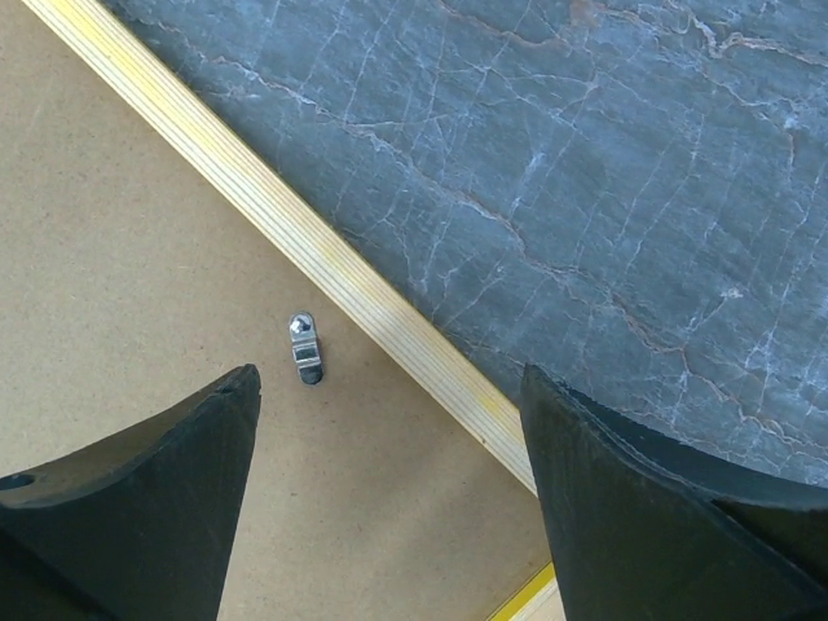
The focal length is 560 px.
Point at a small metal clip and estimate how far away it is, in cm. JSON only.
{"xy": [302, 326], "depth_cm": 17.6}
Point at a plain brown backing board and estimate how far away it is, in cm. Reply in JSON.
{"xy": [70, 285], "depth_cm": 17.5}
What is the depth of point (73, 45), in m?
0.168
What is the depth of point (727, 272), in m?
0.187
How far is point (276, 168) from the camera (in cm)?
18.1
